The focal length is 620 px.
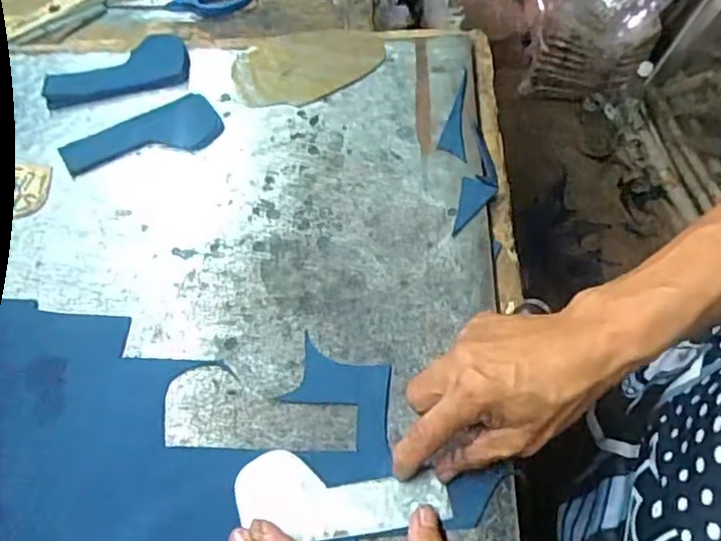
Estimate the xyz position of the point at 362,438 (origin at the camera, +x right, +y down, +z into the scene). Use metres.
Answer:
(0.001, 0.115, 0.426)

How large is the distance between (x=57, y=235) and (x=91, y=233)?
0.027m

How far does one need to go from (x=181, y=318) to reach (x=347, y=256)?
0.447 feet

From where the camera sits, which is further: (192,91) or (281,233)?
(192,91)

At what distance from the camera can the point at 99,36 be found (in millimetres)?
673

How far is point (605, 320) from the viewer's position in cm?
36.3

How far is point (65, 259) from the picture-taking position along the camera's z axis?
50.5 cm

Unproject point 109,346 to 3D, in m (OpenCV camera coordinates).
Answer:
(-0.186, 0.056, 0.462)

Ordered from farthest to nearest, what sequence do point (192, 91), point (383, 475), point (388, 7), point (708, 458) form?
point (388, 7)
point (192, 91)
point (383, 475)
point (708, 458)

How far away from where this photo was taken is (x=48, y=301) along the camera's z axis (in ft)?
1.579

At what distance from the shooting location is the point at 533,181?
1.696 metres

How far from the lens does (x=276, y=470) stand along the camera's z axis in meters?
0.412

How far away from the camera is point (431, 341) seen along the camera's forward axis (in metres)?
0.458

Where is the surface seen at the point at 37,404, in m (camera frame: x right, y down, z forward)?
(-0.229, 0.095, 0.443)

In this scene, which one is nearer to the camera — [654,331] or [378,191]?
[654,331]

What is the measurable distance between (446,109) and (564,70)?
4.370 ft

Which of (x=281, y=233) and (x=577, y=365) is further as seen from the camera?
(x=281, y=233)

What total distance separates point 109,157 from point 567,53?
1.477 meters

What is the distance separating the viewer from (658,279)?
359 mm

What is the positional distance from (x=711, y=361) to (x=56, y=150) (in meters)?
0.530

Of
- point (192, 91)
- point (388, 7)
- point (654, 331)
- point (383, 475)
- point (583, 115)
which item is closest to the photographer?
point (654, 331)

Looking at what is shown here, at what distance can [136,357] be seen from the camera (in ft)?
1.501

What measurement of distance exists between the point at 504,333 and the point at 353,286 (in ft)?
0.460
